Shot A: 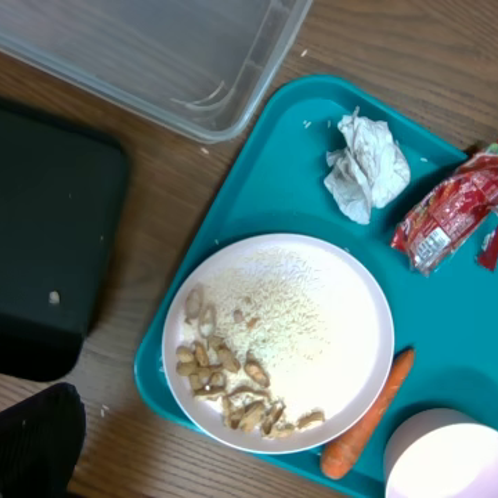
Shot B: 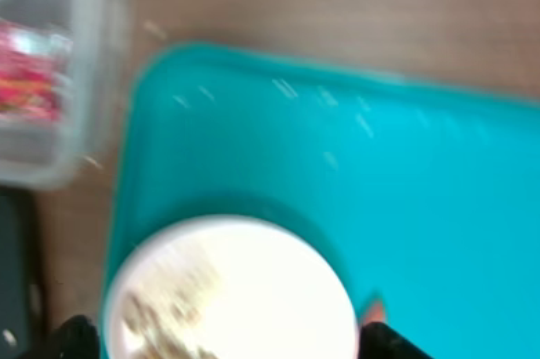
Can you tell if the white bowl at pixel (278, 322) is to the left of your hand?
no

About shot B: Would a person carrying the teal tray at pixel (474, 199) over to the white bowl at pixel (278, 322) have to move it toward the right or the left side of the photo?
left

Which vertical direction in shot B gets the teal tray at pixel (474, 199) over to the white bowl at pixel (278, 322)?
down

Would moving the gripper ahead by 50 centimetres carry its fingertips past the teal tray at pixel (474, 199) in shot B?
yes

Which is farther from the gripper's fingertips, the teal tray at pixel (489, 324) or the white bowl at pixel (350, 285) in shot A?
the teal tray

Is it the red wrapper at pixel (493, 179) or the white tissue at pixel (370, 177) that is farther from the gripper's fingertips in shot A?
the red wrapper

